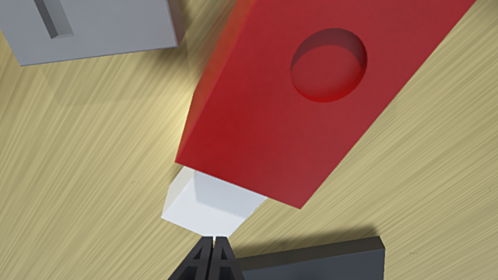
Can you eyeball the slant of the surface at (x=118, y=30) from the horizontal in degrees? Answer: 0
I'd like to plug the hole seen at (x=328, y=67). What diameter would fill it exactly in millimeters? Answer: 19
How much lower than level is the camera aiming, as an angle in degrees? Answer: 57
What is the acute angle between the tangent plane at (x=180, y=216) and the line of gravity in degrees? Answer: 90
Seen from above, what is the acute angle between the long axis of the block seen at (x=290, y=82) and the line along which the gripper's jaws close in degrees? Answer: 63
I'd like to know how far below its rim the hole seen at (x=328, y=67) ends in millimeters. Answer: 3
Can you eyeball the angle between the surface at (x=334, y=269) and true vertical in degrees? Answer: 90
